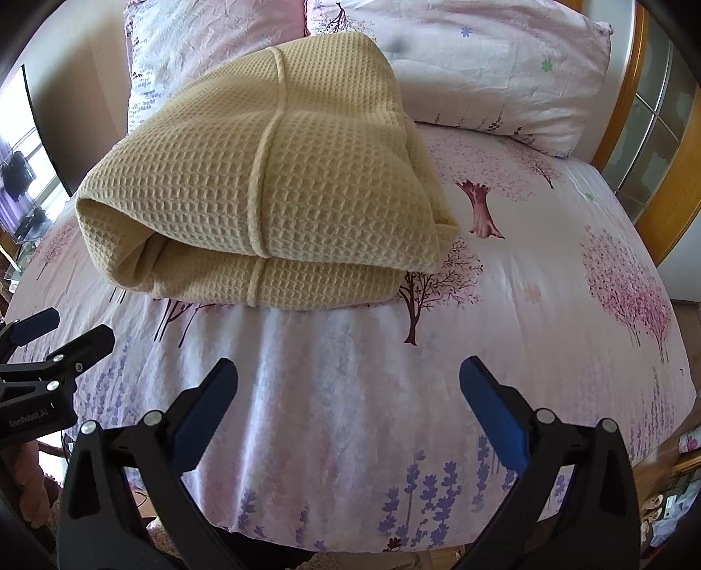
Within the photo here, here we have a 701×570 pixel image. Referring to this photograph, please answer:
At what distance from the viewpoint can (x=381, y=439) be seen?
13.7 cm

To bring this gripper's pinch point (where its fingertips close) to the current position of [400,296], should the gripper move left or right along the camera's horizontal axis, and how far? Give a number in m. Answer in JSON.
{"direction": "right", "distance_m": 0.035}

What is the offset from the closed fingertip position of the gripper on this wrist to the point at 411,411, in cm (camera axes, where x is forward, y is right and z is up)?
(1.8, 3.6, -3.9)

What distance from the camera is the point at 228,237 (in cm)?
11.6

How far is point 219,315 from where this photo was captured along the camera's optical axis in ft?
0.600

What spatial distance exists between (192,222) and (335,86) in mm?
165

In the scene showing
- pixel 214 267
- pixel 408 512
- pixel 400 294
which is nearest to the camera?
pixel 408 512

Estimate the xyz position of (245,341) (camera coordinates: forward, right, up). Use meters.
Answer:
(0.172, -0.071, -0.038)

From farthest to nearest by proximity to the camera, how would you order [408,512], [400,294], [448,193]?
[448,193] → [400,294] → [408,512]

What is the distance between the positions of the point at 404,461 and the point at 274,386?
9.1 cm

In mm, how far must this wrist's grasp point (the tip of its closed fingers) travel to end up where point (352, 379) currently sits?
36

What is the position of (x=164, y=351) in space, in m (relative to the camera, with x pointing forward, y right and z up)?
(0.164, -0.140, -0.050)

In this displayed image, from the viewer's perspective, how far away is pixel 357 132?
12.1 cm

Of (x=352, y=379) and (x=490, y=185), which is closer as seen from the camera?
(x=352, y=379)

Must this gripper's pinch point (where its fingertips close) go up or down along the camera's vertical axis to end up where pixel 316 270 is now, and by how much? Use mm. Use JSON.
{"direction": "up", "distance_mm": 46}

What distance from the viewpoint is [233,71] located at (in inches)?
6.96

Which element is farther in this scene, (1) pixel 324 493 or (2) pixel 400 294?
(2) pixel 400 294

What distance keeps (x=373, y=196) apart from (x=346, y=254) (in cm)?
3.0

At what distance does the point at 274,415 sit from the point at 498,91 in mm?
476

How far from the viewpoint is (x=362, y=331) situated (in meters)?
0.177

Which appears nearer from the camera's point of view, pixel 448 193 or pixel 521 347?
pixel 521 347

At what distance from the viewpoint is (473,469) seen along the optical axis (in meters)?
0.122

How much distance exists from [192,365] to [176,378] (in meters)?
0.017

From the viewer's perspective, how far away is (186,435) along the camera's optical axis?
65 millimetres

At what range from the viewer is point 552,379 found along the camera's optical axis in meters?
0.152

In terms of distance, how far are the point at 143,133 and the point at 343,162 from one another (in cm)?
11.8

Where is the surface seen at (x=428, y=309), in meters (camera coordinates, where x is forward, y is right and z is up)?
(0.187, 0.056, -0.017)
